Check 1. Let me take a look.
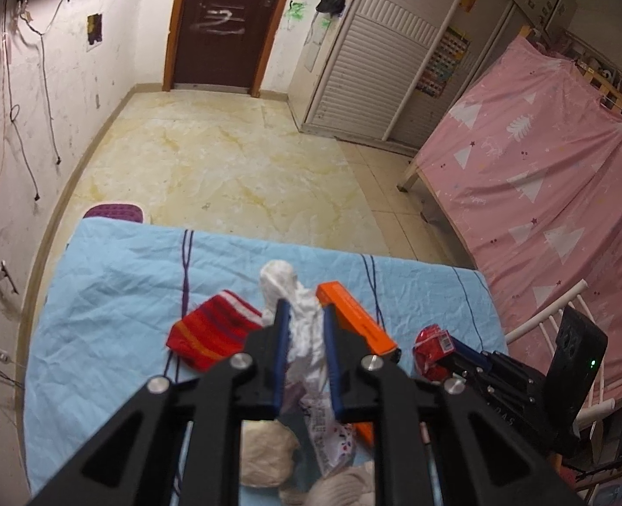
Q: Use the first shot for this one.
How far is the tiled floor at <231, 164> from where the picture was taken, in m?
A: 1.511 m
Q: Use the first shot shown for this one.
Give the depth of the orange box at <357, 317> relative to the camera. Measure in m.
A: 0.225 m
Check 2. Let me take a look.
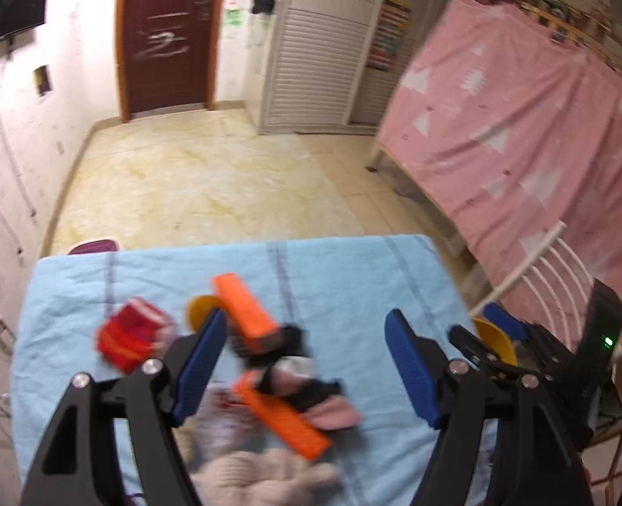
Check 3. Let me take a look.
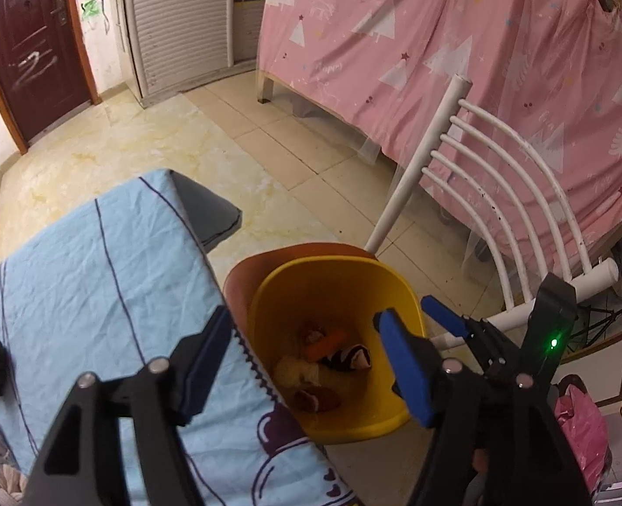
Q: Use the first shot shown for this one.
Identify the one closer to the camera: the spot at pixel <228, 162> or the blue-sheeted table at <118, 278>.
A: the blue-sheeted table at <118, 278>
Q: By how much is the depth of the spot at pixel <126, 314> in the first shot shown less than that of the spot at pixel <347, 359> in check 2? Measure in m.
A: 0.068 m
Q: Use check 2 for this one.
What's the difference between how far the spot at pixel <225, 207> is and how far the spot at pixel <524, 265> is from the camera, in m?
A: 0.875 m
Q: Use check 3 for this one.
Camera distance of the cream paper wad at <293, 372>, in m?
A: 0.460 m
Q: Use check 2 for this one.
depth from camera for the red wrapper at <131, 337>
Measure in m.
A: 0.199 m
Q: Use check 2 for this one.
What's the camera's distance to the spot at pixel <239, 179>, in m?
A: 1.573 m
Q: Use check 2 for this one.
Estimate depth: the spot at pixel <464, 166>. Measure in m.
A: 1.248 m
